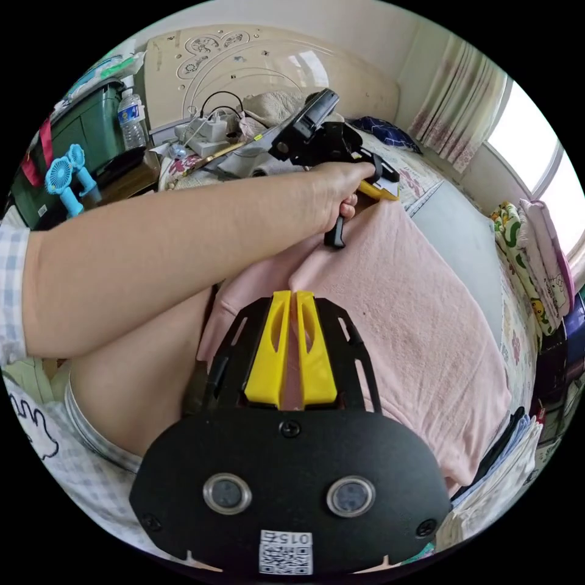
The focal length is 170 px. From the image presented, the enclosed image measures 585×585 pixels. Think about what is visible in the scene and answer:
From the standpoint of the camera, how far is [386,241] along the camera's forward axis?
0.273m

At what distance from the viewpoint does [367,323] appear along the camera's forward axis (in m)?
0.219

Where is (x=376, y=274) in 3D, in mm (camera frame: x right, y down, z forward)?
(128, -36, 245)

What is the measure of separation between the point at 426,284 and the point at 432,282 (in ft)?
0.063

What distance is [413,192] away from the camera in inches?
21.74

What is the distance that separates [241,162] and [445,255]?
0.624 m

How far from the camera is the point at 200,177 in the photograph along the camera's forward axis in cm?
34.9

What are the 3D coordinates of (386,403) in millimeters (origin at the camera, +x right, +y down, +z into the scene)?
(121, 137, 182)

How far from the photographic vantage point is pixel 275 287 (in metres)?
0.241

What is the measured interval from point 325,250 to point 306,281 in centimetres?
6.6

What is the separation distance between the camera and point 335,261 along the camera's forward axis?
0.831 feet

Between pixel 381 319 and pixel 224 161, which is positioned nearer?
pixel 381 319

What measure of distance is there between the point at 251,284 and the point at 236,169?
0.320 metres

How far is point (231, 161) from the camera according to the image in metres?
0.347

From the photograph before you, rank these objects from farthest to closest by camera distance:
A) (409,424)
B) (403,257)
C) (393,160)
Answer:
(393,160)
(403,257)
(409,424)

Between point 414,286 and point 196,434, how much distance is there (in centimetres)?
31.5

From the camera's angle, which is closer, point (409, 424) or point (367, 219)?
point (409, 424)

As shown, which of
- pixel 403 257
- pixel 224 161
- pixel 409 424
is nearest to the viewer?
pixel 409 424

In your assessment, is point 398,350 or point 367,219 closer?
point 398,350

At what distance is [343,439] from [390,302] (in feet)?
0.762

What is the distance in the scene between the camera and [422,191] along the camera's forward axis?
1.916ft

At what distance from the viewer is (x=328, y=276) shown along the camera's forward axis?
0.794 feet

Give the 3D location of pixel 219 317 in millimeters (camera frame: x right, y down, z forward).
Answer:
(-102, 27, 228)
